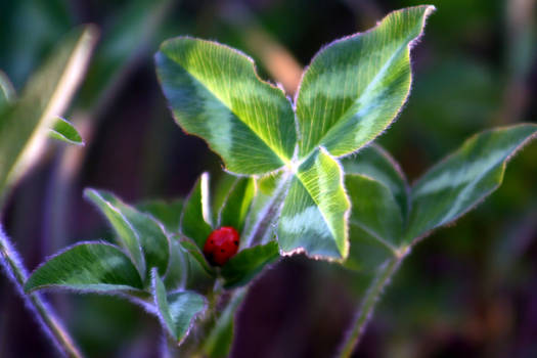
lens-to-red ladybug located at (221,245) distance: 137 mm
camera-to-pointed leaflet located at (358,85) distance: 141 mm
required jaw opening for the pointed leaflet located at (358,85): 15 mm
approx. length of the pointed leaflet located at (358,85): 29 mm
